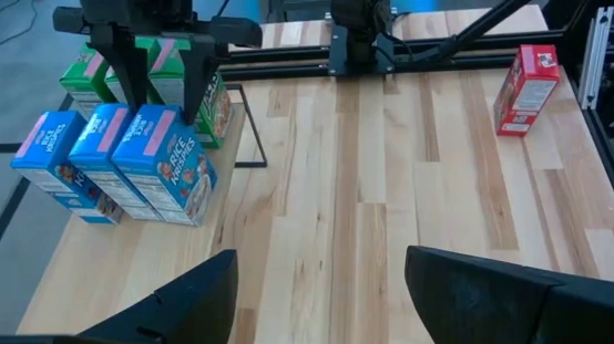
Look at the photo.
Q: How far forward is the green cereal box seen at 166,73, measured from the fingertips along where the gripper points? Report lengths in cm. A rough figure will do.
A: Approx. 30 centimeters.
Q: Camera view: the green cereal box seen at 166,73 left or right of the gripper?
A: For the green cereal box seen at 166,73, it's left.
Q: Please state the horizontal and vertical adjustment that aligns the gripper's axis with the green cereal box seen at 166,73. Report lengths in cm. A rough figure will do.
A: To center the green cereal box seen at 166,73 on the tool axis, the gripper moves 14 centimeters to the left and 5 centimeters up.
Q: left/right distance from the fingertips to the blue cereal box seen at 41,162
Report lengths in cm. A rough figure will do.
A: Close to 24 centimeters to the left.
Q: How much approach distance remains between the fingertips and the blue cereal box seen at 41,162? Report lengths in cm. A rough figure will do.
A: Approx. 23 centimeters.
